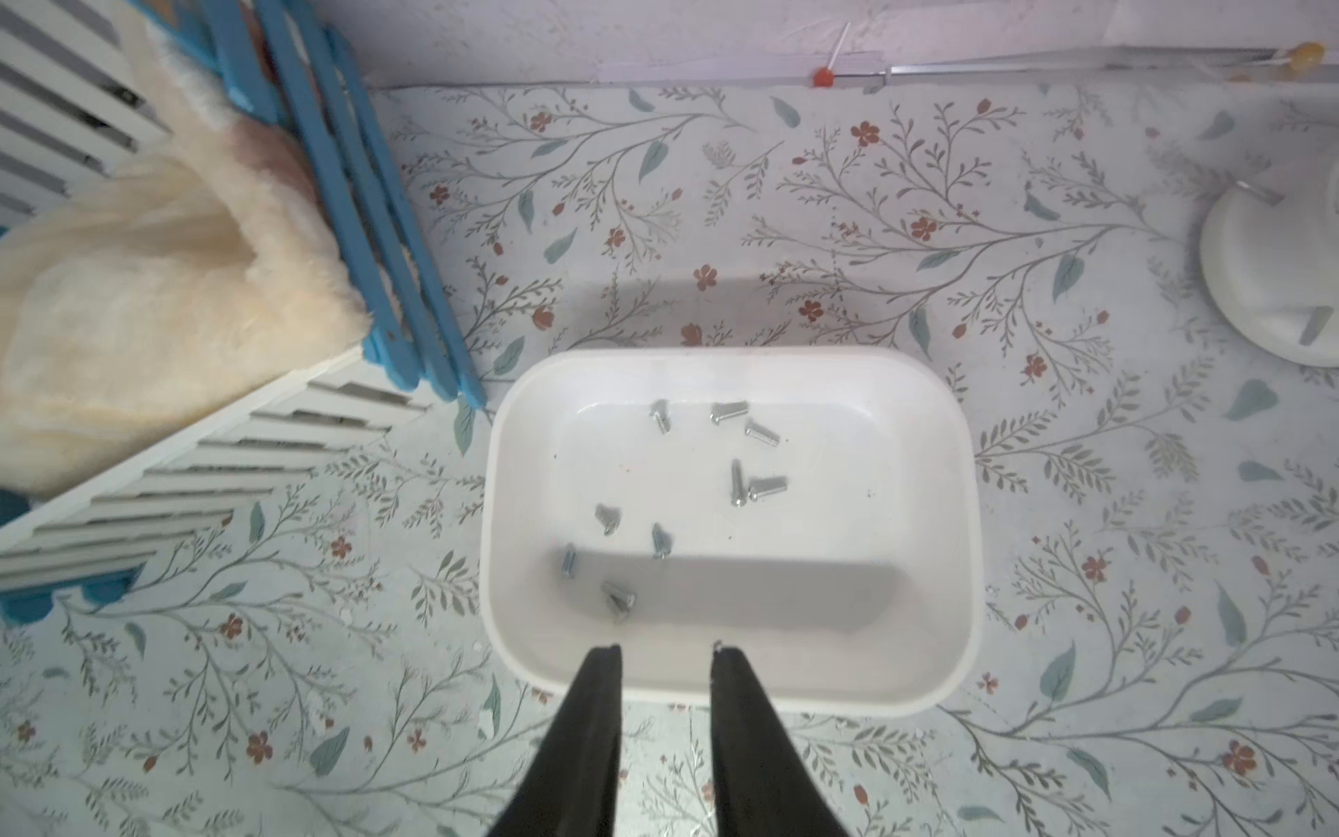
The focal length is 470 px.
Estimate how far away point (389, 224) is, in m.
0.30
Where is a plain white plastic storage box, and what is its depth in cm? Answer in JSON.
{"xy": [830, 577], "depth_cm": 28.5}
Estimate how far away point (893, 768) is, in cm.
26.9
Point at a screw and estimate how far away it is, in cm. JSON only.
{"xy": [755, 428], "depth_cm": 30.2}
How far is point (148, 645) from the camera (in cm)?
33.0
